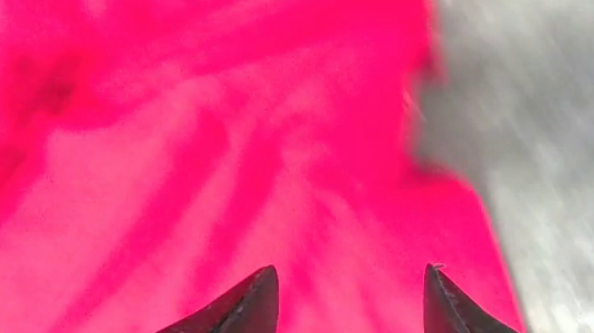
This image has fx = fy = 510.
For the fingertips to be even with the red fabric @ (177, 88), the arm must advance 3.0 in.
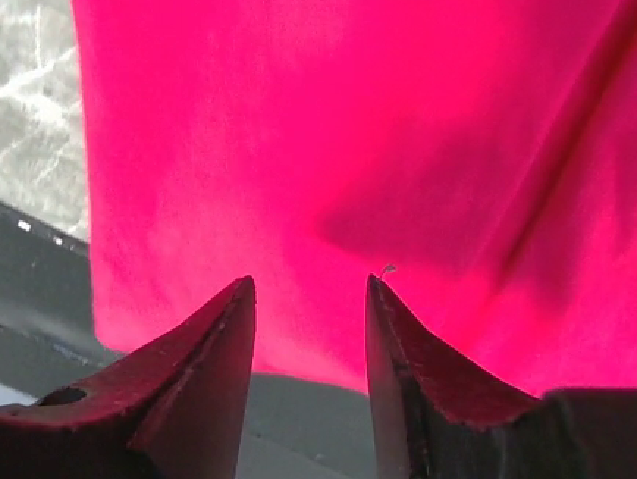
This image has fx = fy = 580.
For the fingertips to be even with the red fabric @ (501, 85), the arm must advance 1.1 in.
